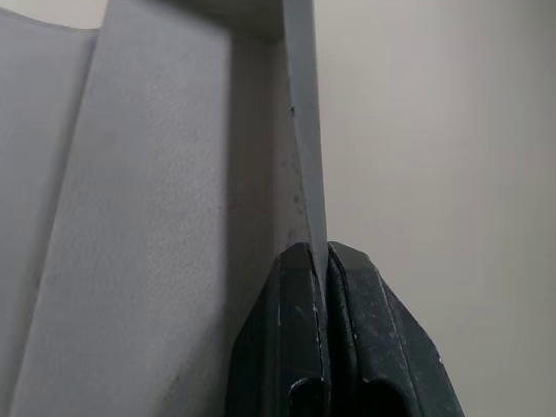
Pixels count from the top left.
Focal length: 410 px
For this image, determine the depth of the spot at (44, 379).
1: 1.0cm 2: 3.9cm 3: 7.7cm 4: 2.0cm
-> 3
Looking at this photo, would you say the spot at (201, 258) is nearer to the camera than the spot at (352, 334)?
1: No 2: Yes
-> 1
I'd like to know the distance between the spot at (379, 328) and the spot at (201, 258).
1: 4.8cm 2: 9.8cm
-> 1
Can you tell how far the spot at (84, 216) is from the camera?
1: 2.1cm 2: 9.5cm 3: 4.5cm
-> 2
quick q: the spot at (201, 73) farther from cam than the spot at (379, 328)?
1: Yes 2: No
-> 1
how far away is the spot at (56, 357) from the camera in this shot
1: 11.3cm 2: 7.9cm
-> 2
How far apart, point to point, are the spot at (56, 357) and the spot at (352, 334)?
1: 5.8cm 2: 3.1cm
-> 1
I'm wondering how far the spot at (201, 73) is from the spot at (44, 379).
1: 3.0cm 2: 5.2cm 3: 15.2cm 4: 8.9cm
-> 4
